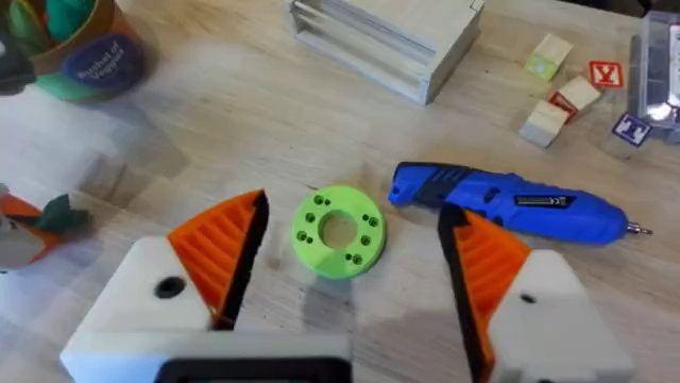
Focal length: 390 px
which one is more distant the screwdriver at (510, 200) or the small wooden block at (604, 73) the small wooden block
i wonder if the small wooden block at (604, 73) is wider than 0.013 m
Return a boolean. true
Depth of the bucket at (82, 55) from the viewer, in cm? around 38.6 cm
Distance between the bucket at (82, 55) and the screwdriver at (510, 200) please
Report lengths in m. around 0.431 m
